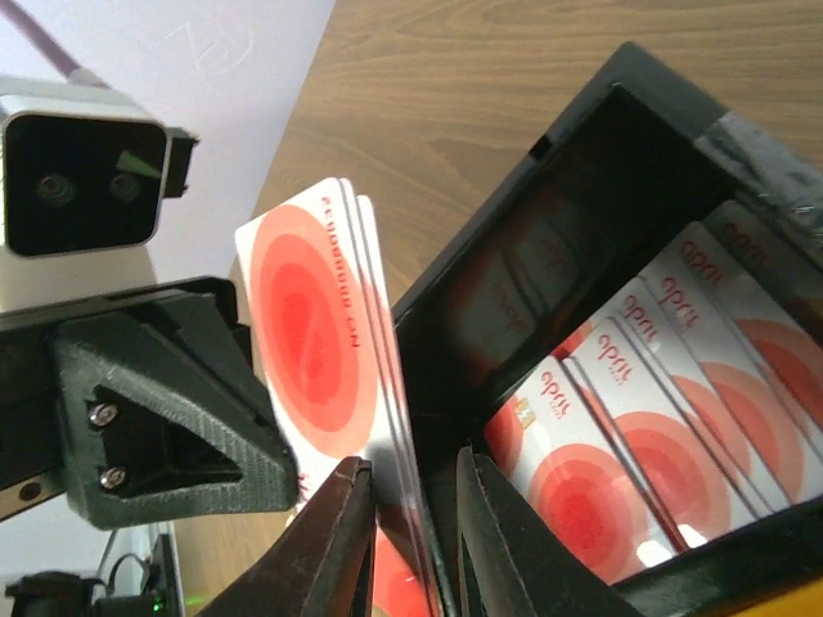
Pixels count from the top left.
Operator: From the hand camera, give the card at [698, 495]'s vertical offset from the gripper centerline.
Robot: down 45 millimetres
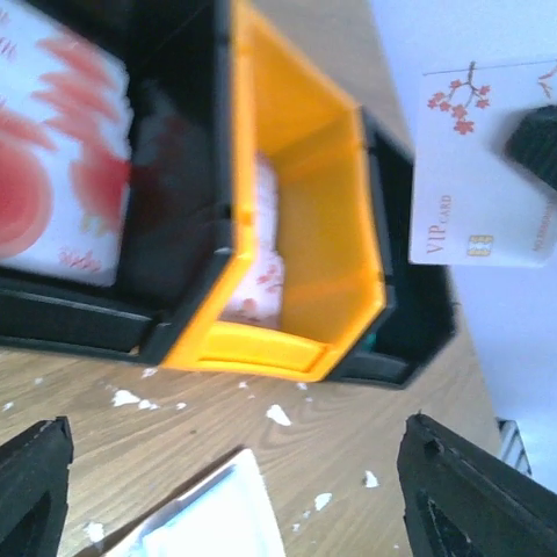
Operator: From the hand camera, give the orange bin at [293, 115]'s vertical offset from the gripper centerline.
Robot: up 42 millimetres
